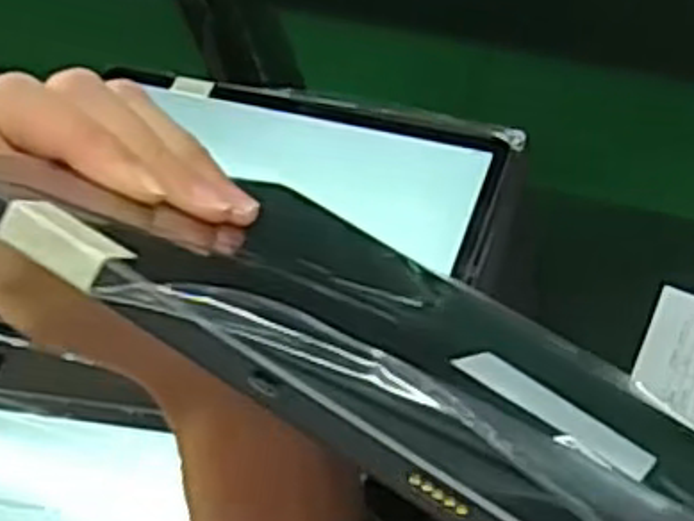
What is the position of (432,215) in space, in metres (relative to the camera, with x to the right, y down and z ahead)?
(0.046, -0.024, 0.559)

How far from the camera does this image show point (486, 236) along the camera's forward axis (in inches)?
21.84

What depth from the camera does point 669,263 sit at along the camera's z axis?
68.8cm

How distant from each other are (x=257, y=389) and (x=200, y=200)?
0.086m

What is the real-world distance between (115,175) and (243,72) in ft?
1.401

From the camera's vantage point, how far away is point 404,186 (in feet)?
1.881

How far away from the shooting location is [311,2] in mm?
1223

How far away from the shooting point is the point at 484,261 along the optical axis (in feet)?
1.800

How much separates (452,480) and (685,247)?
0.537 m

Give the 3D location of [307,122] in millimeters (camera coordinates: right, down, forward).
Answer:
(-21, -82, 625)

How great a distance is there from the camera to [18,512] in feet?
1.744

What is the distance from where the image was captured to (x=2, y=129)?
0.272 m

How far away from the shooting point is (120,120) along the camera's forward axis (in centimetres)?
28.2

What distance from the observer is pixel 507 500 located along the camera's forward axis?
0.194 m

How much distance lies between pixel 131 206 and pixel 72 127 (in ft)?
0.079

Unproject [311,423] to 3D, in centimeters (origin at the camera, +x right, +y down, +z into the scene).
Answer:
(-0.6, 3.0, 20.4)
